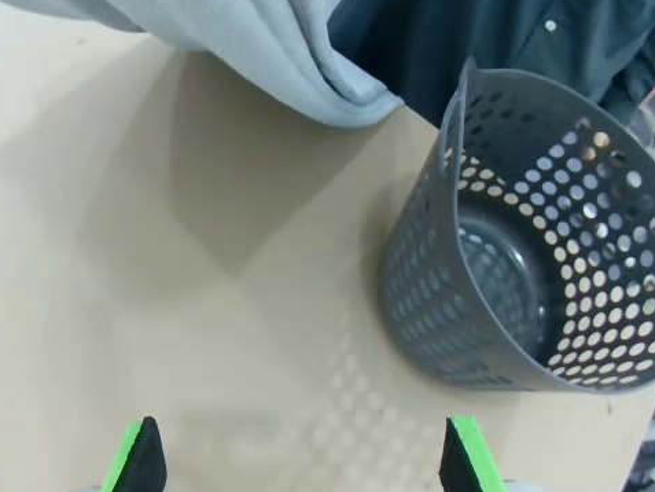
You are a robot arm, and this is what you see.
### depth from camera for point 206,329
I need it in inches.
17 inches.

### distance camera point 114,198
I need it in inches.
About 18 inches.

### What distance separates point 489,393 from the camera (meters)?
0.47 meters from the camera.

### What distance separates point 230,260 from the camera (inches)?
The camera is 18 inches from point 230,260.

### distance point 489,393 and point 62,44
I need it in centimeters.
roughly 62 centimeters

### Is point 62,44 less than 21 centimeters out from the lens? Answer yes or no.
no

